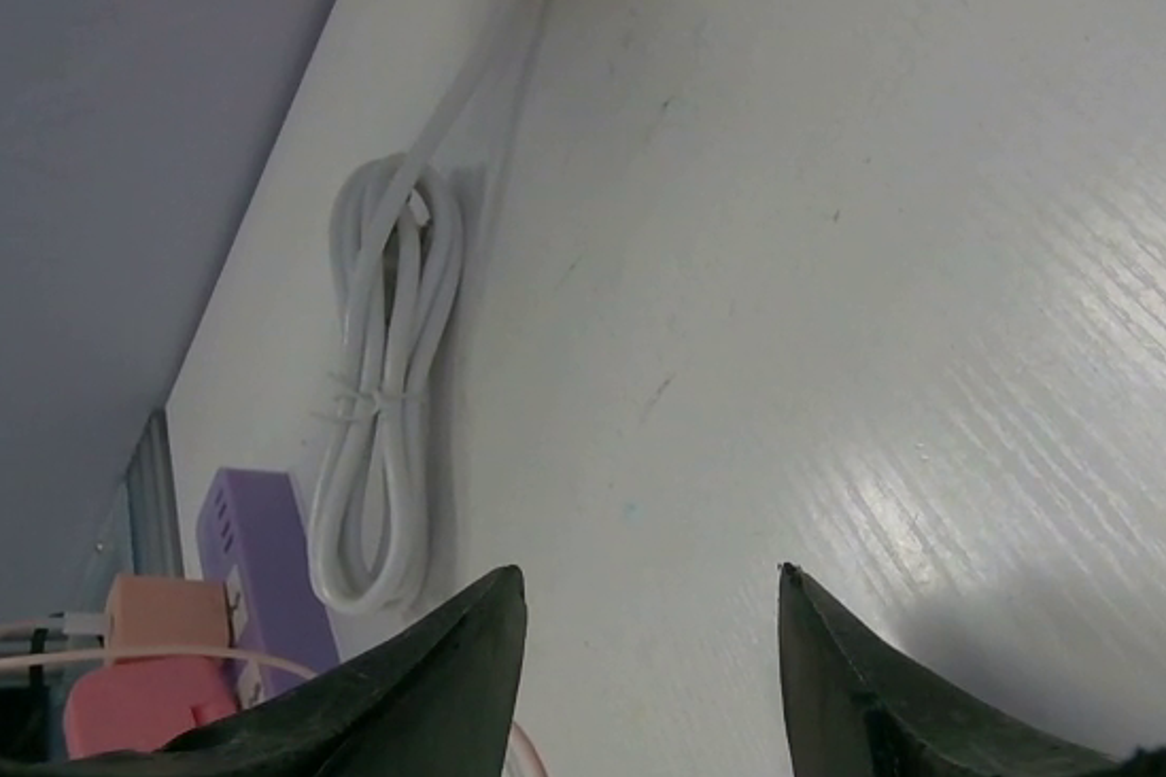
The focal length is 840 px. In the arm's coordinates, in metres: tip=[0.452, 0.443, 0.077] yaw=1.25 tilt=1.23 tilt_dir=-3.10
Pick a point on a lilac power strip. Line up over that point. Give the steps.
Lilac power strip: at (251, 542)
Going straight down, the gripper lands at: (828, 602)
Offset right in the image ≈ -0.295 m
Offset up in the image ≈ 0.039 m
Image right, in the arm's axes = (cos(yaw), sin(yaw)) = (cos(1.25), sin(1.25)) = (0.315, 0.949)
Image up, in the arm's axes = (-sin(yaw), cos(yaw)) = (-0.949, 0.315)
Move = offset right · image right + offset up · image up = -0.295 · (0.315, 0.949) + 0.039 · (-0.949, 0.315) = (-0.130, -0.268) m
New position = tip + move = (0.452, 0.443) + (-0.130, -0.268) = (0.322, 0.175) m
Length of the move = √((-0.130)² + (-0.268)²) = 0.298 m
Lined up before the move (within 0.02 m)? 0.298 ≥ 0.02, so no
